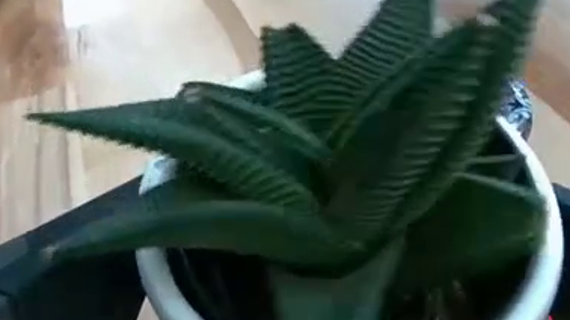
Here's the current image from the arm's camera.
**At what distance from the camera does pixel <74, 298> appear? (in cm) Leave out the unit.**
7.3

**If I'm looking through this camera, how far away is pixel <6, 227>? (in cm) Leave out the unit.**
18.4

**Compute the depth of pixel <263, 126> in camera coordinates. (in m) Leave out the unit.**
0.082

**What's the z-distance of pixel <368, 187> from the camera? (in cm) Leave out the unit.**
7.6

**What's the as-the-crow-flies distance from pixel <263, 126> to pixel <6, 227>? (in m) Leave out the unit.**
0.144

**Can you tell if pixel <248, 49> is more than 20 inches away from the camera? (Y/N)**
N.

